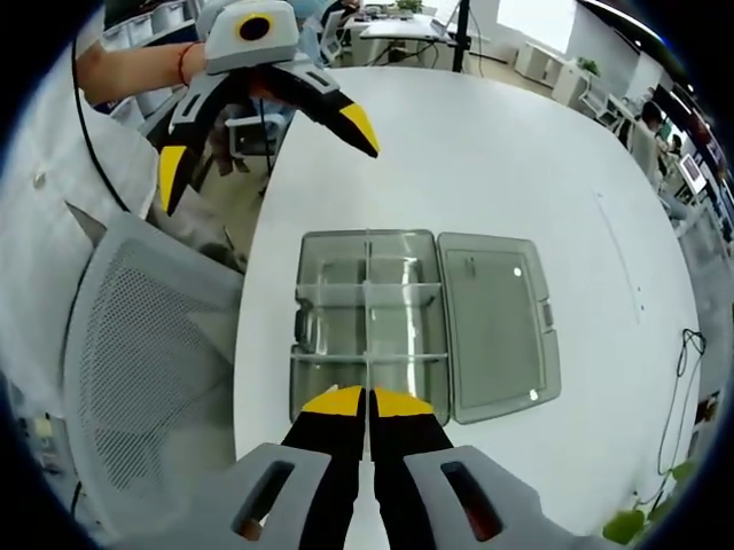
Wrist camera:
Tell me which of the surface at x=207, y=164 and the surface at x=190, y=316 sits nearer to the lens.
Answer:
surface at x=190, y=316
Estimate how far from the lens the surface at x=332, y=259 is. Report lengths in inches.
Answer:
9.4
Between the surface at x=207, y=164 and the surface at x=517, y=290, how far is it, in inches?
Answer:
76.7
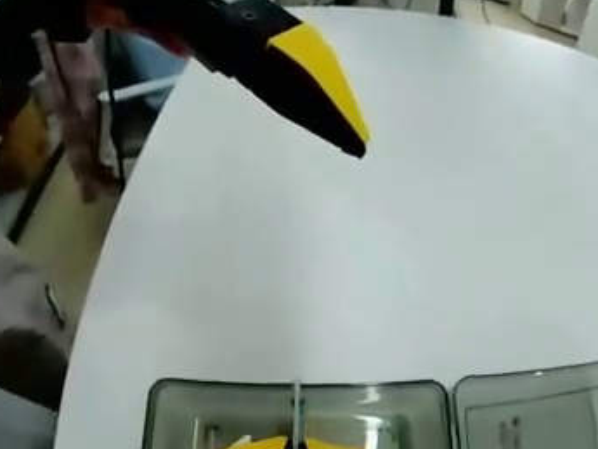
Estimate how far from the lens the surface at x=354, y=236 is. Report lengths in inches.
Answer:
8.9
Between the surface at x=354, y=236 and the surface at x=252, y=311, how far is it, in inches?
Answer:
3.1
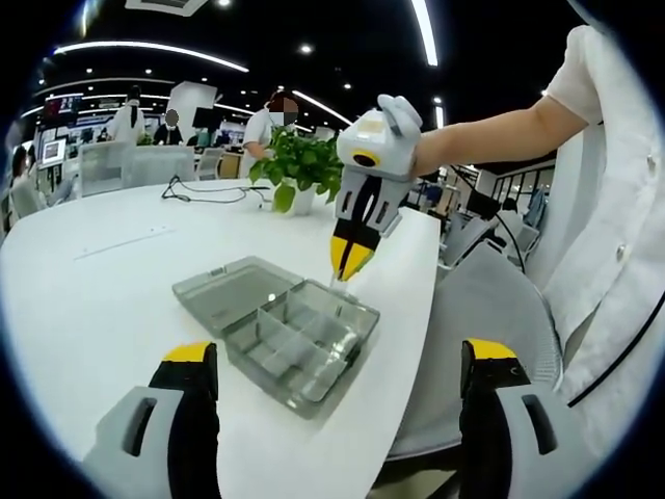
Estimate how far from the lens the surface at x=491, y=359 is. Report lengths in inches.
Answer:
2.8
Between the surface at x=491, y=359 and the leafy green plant at x=296, y=172, how far is it, in inches?
Answer:
26.6
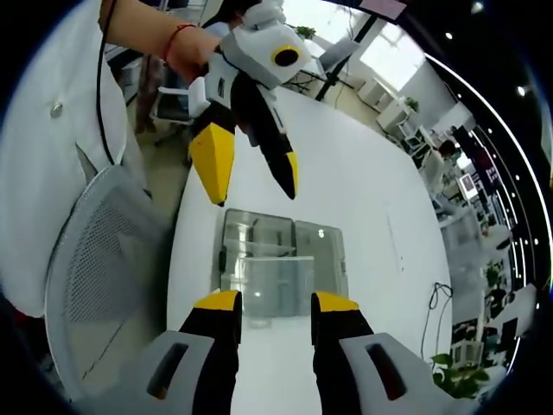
Estimate how far from the lens the box at x=269, y=236 is. Report lengths in inches.
Answer:
12.9
Between the box at x=269, y=236 and the surface at x=177, y=250, how far is it, in inches?
Answer:
6.4
